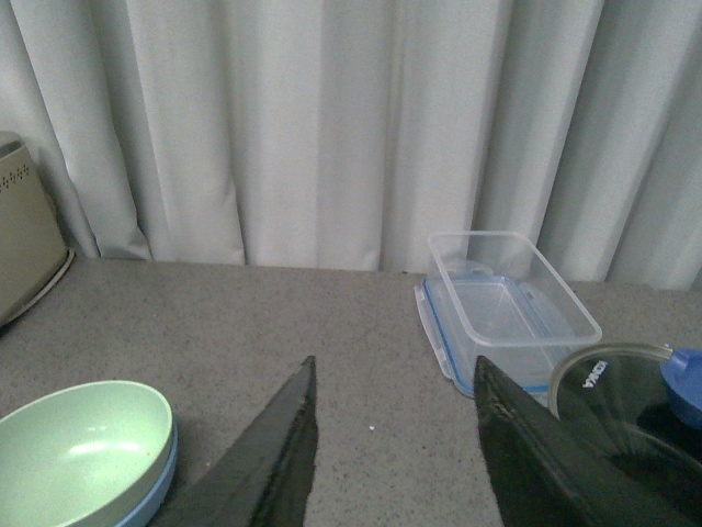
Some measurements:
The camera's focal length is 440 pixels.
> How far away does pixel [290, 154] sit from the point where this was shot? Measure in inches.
20.7
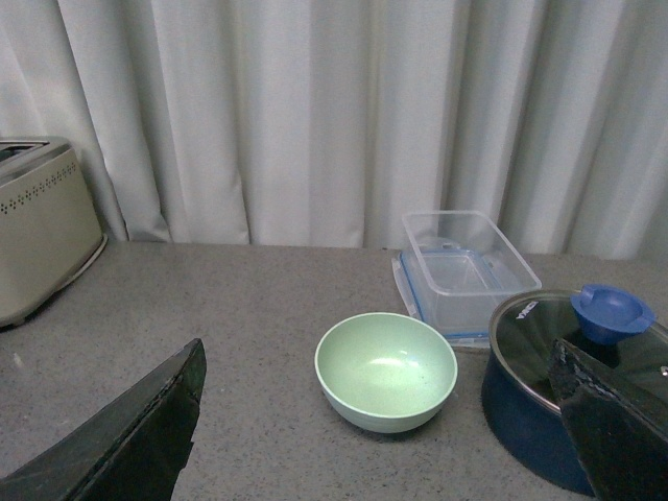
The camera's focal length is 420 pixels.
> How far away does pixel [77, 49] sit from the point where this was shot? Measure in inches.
20.6
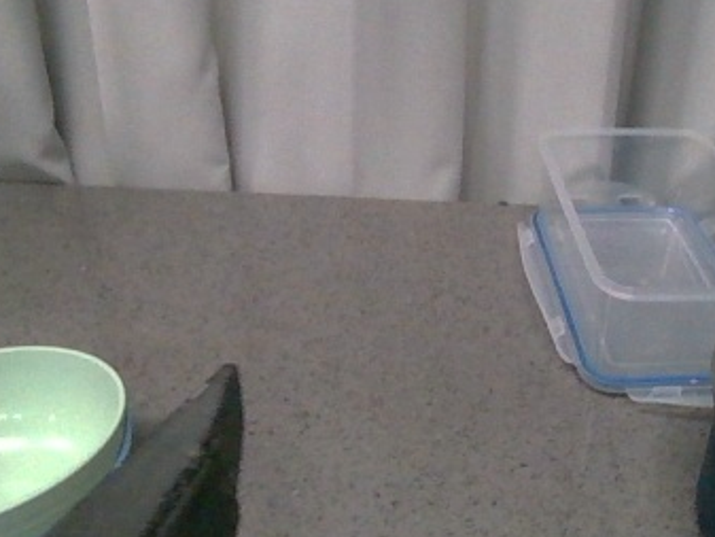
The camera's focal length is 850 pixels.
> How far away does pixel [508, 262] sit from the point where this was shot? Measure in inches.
24.0
